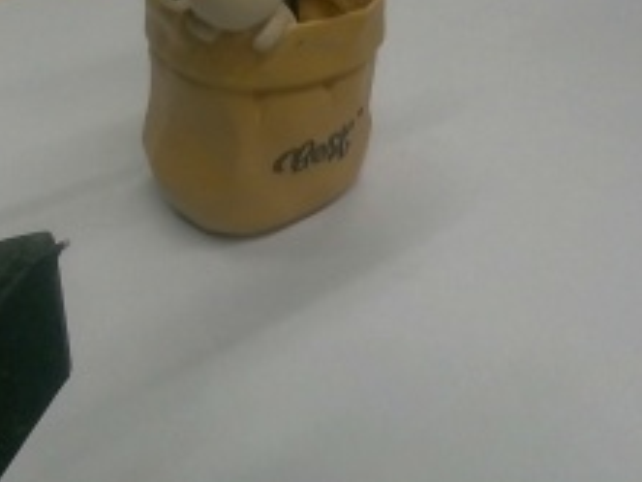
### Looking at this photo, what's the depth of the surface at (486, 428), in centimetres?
17.8

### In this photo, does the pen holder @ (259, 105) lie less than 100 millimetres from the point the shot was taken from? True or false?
False

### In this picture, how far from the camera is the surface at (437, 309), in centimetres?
20.7

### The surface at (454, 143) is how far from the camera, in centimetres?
27.5

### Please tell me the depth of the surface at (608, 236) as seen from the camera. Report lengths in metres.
0.238

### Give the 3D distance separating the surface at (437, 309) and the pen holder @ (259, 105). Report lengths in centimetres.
8.7

